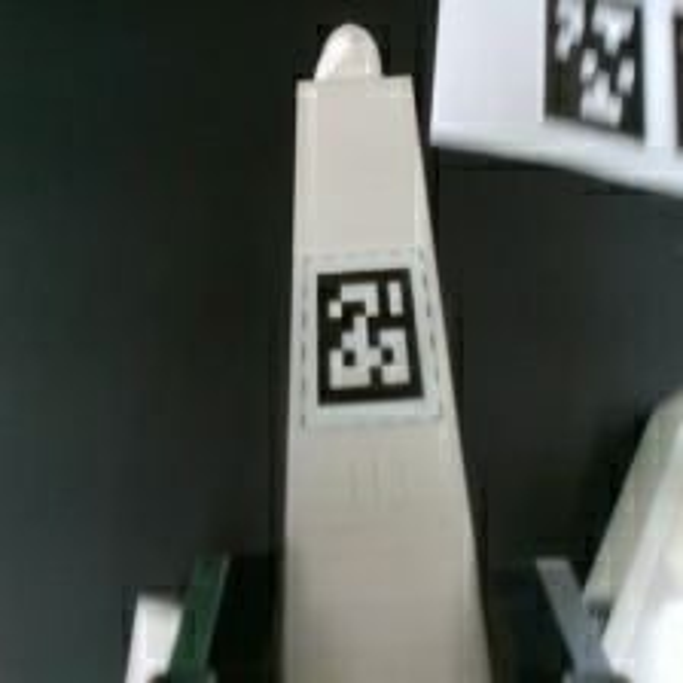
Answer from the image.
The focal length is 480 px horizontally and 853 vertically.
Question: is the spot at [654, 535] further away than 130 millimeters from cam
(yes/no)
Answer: Yes.

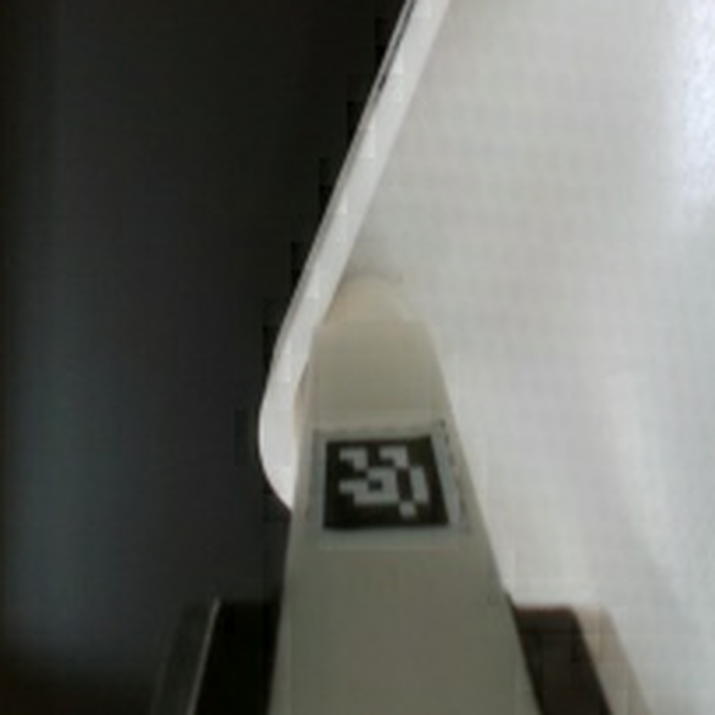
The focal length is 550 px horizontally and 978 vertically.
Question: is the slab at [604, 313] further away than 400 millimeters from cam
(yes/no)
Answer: No.

